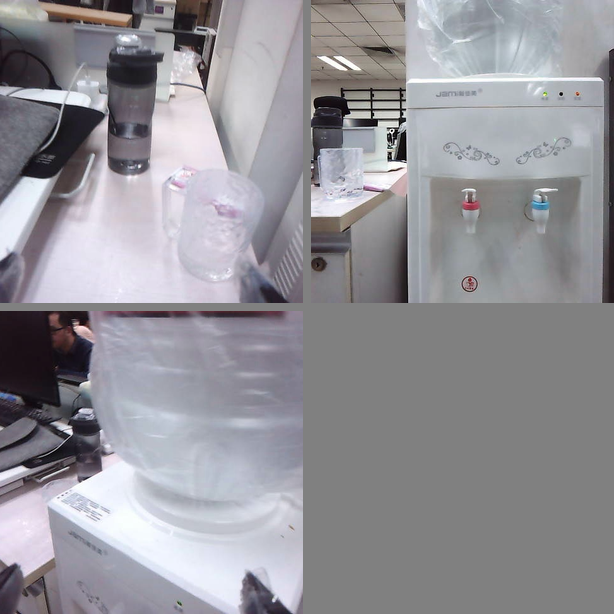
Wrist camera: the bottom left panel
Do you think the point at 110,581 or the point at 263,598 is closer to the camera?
The point at 263,598 is closer to the camera.
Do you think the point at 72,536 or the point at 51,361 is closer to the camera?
The point at 72,536 is closer to the camera.
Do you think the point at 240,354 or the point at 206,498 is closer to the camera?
The point at 240,354 is closer to the camera.
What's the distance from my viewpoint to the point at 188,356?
Close to 221 mm.
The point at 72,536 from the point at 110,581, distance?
That's roughly 72 mm.
